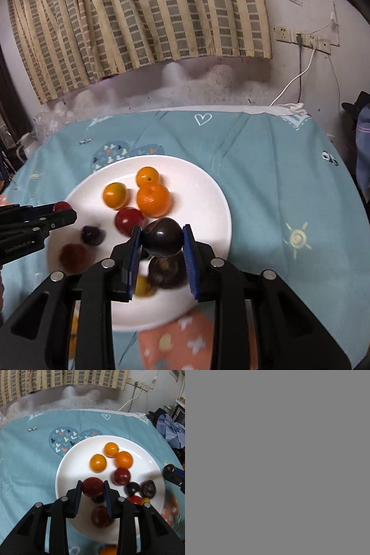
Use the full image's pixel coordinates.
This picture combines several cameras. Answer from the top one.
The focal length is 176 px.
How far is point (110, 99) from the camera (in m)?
0.97
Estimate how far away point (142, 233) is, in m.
0.12
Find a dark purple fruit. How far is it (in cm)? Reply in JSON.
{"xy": [163, 238], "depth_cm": 11.1}
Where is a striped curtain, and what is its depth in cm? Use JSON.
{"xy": [137, 37], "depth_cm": 55.4}
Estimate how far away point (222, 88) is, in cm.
77.2
